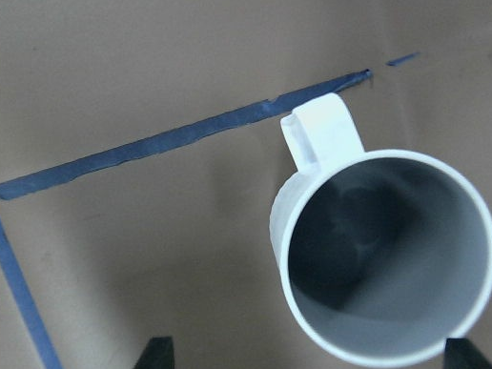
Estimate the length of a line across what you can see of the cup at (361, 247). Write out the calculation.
Physical span: about 8.0 cm
Edges: (308, 333), (421, 153)
Span in the image = sqrt((421 - 308)^2 + (333 - 153)^2) = 213 px
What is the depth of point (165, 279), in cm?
25.9
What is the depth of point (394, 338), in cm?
18.2
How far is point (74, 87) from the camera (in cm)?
24.0
